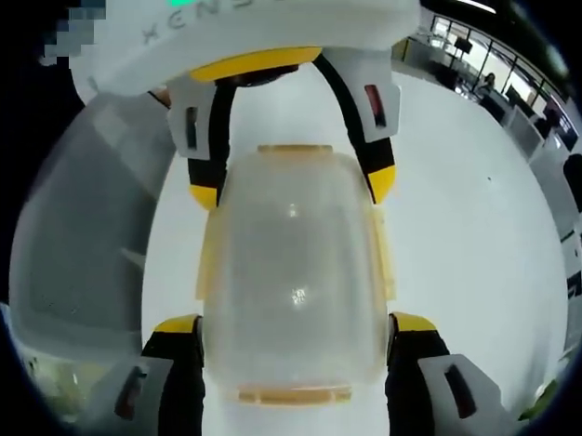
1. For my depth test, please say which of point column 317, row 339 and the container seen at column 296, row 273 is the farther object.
the container seen at column 296, row 273
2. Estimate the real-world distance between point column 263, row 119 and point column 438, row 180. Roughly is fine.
around 0.30 m
